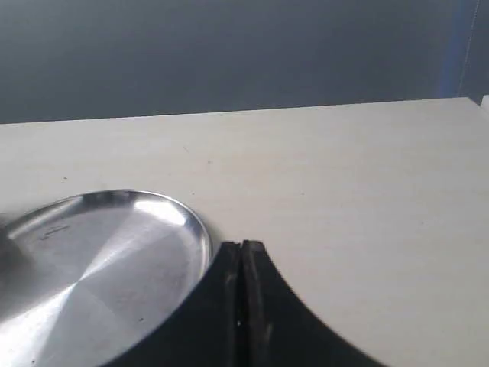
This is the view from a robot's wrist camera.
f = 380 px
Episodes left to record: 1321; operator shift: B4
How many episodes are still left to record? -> There are 1321 episodes left to record.
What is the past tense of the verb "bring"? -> Brought
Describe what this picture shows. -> A shiny round metal dish sits on a pale tabletop in front of a plain grey-blue background, with the dark tip of a gripper at the bottom edge.
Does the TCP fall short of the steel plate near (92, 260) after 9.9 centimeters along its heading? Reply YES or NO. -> YES
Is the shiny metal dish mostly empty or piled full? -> The part of the dish in view is mostly empty.
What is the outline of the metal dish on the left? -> Round
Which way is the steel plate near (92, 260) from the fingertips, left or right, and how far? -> Left: 14.8 centimeters
